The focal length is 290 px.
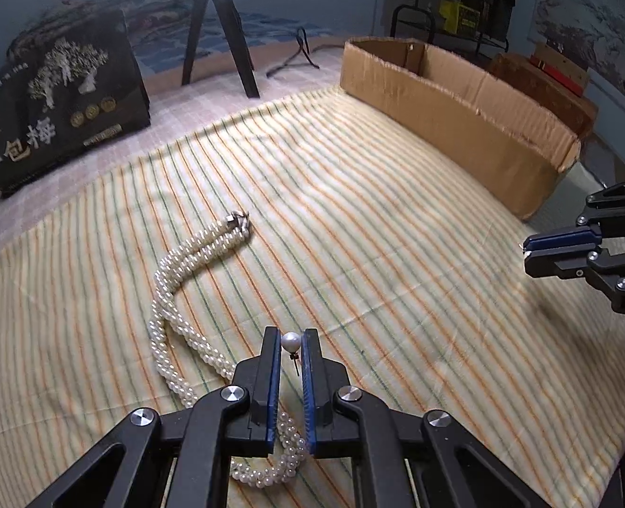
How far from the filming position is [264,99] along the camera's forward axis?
0.991ft

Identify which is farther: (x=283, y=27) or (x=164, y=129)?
(x=283, y=27)

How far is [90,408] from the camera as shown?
104 mm

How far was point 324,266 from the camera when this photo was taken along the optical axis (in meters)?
0.168

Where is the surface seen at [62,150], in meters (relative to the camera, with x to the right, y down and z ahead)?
(-0.272, -0.118, 0.217)

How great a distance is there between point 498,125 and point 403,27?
243.6 centimetres

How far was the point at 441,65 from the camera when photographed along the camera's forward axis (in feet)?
1.077

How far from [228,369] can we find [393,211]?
0.146m

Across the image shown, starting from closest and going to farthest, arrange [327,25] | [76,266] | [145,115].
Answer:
1. [76,266]
2. [145,115]
3. [327,25]

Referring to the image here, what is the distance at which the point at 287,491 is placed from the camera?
9.9cm

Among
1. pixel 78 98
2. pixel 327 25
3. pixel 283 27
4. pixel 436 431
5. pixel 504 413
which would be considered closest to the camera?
pixel 436 431

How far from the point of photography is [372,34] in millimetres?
1754

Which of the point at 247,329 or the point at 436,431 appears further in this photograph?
the point at 247,329

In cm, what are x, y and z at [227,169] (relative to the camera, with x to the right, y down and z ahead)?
(-6.5, -6.6, 21.4)

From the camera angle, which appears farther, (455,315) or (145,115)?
(145,115)

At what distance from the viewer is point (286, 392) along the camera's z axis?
0.417ft

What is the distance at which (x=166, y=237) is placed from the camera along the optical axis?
0.573 feet

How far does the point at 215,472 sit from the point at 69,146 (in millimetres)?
342

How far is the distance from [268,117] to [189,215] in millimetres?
138

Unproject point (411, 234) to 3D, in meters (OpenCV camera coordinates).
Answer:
(0.066, -0.013, 0.187)

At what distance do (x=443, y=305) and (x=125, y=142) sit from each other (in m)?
0.323

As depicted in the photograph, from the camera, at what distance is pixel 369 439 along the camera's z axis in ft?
0.201

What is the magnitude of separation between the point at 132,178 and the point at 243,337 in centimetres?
17.2
